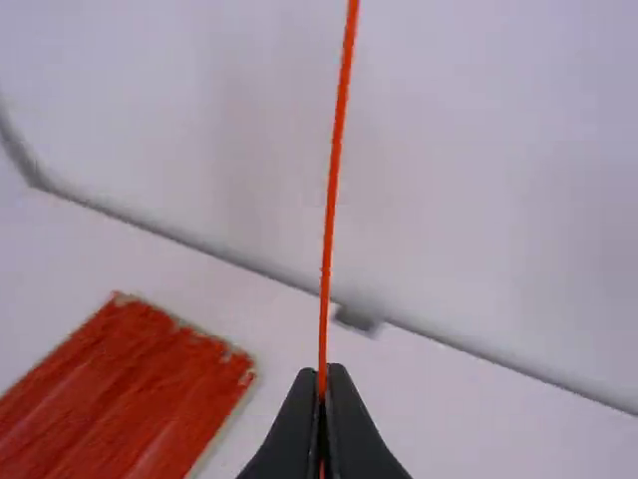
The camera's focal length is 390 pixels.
camera distance difference the surface at (35, 318) vs the surface at (158, 17): 0.130 m
distance from the surface at (265, 47) to the surface at (250, 222): 0.248 m
depth order the surface at (370, 40) vs the surface at (250, 222) - farther: the surface at (250, 222)
the surface at (265, 47) distance from viewpoint: 0.382 m
